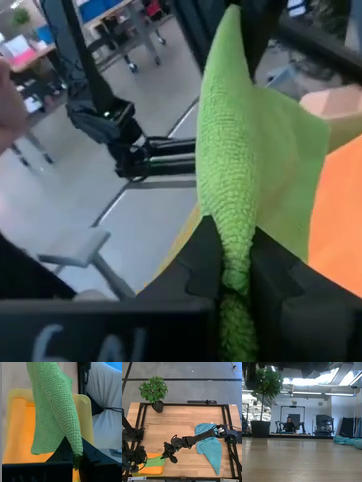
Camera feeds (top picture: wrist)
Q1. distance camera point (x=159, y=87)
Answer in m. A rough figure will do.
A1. 3.55 meters

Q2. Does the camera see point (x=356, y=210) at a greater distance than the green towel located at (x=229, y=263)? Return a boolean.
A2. True

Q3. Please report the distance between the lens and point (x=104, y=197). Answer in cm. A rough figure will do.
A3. 239 centimeters

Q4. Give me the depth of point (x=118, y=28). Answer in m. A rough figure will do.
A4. 3.71 meters

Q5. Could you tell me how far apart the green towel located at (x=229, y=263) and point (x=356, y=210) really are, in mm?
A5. 227 millimeters

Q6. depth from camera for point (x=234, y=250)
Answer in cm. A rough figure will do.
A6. 9 centimeters

